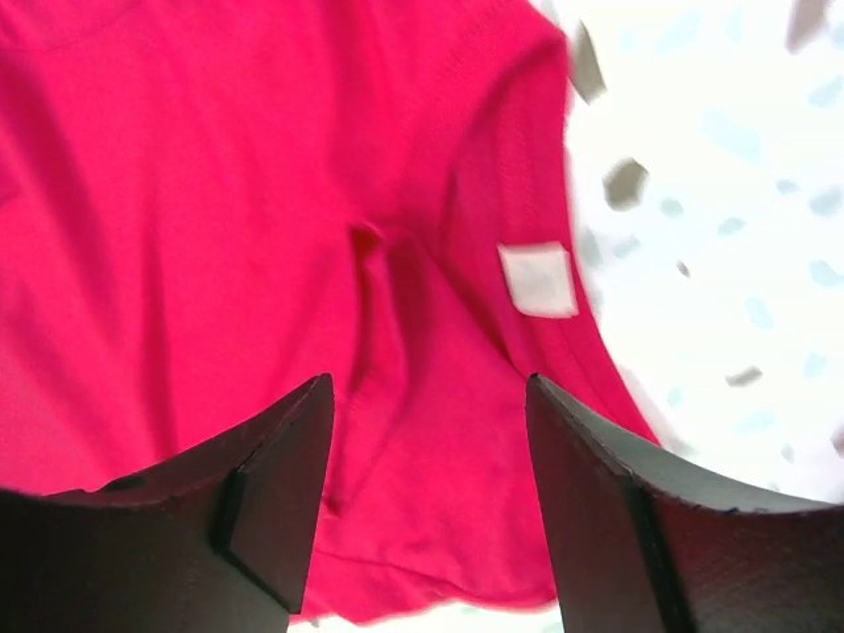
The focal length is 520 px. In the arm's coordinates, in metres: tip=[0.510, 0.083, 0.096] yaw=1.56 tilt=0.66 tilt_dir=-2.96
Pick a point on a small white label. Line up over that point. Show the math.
Small white label: pixel (537, 269)
Spot straight below the gripper: (456, 325)
Error right in the image ~ 0.033 m
Error up in the image ~ 0.026 m
Image right, in the arm's axes = (cos(yaw), sin(yaw)) = (cos(1.56), sin(1.56)) = (0.011, 1.000)
Image up, in the arm's axes = (-sin(yaw), cos(yaw)) = (-1.000, 0.011)
Move = error right * image right + error up * image up = 0.033 * (0.011, 1.000) + 0.026 * (-1.000, 0.011) = (-0.026, 0.033) m
Goal = tip + move = (0.510, 0.083) + (-0.026, 0.033) = (0.484, 0.116) m
Length of the move = sqrt((-0.026)**2 + 0.033**2) = 0.042 m
Lined up before moving (within 0.02 m)? 0.042 >= 0.02, so no
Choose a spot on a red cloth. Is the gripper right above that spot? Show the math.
Red cloth: pixel (261, 194)
Spot straight below the gripper: (456, 325)
Error right in the image ~ -0.082 m
Error up in the image ~ 0.055 m
Image right, in the arm's axes = (cos(yaw), sin(yaw)) = (cos(1.56), sin(1.56)) = (0.011, 1.000)
Image up, in the arm's axes = (-sin(yaw), cos(yaw)) = (-1.000, 0.011)
Move = error right * image right + error up * image up = -0.082 * (0.011, 1.000) + 0.055 * (-1.000, 0.011) = (-0.056, -0.081) m
Goal = tip + move = (0.510, 0.083) + (-0.056, -0.081) = (0.454, 0.002) m
Length of the move = sqrt((-0.056)**2 + (-0.081)**2) = 0.098 m
Lined up (within 0.02 m)? 0.098 >= 0.02, so no
